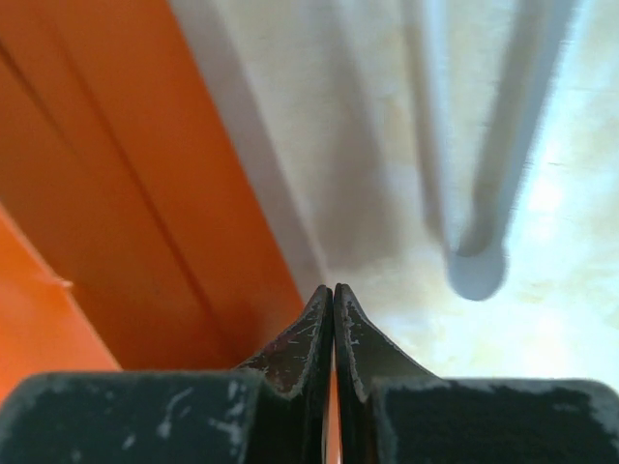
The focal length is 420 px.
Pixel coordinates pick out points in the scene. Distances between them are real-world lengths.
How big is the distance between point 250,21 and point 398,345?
13.0 centimetres

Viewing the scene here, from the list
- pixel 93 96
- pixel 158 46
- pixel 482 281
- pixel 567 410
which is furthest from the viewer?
pixel 482 281

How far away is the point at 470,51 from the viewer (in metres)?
0.115

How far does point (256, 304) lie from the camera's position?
0.456ft

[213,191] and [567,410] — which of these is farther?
[213,191]

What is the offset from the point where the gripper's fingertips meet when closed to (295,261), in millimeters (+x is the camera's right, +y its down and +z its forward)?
(-14, -10, 13)

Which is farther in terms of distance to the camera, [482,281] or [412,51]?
[482,281]

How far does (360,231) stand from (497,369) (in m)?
0.084

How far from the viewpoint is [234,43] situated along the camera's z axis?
0.129 metres

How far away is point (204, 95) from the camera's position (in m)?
0.135

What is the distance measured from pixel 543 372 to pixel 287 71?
151 millimetres

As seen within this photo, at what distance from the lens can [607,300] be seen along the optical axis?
0.461ft

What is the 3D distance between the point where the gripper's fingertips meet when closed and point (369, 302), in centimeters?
2.2

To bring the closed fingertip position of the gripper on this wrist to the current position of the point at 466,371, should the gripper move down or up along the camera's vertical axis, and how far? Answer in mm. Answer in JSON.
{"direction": "down", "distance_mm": 37}

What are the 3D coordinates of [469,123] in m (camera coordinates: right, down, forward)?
(0.049, -0.033, 0.124)

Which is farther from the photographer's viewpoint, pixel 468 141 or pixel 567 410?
pixel 468 141

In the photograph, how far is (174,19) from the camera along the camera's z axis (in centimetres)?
12.9

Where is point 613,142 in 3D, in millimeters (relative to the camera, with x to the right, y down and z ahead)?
(91, -27, 117)

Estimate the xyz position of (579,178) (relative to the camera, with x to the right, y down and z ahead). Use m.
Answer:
(0.085, -0.017, 0.124)

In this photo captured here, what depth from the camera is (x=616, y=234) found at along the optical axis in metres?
0.129

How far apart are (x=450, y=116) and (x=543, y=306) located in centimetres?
8.0

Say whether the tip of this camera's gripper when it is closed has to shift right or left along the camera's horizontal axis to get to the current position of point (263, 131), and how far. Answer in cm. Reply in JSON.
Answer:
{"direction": "left", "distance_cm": 2.4}

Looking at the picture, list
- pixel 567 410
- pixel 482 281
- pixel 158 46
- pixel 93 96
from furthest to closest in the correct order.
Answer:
pixel 482 281, pixel 158 46, pixel 93 96, pixel 567 410

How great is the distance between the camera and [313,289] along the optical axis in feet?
0.546

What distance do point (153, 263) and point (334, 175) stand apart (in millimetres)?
65

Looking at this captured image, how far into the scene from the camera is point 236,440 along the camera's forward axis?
31mm
